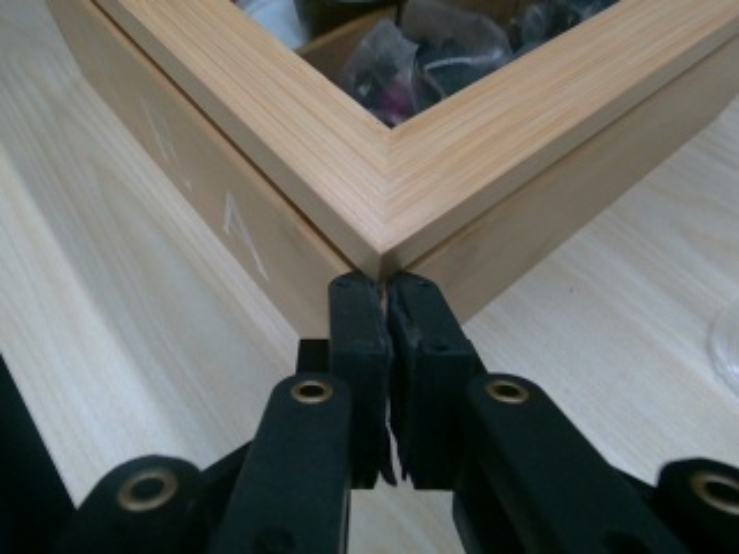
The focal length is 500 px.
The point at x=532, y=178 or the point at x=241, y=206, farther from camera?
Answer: Looks like the point at x=241, y=206.
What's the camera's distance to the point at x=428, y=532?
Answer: 15.2 cm or so.
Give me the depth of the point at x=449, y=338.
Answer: Its depth is about 7.6 cm.
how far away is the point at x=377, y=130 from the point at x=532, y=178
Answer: That's roughly 3.9 cm.
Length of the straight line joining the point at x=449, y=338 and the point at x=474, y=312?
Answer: My estimate is 11.3 cm.
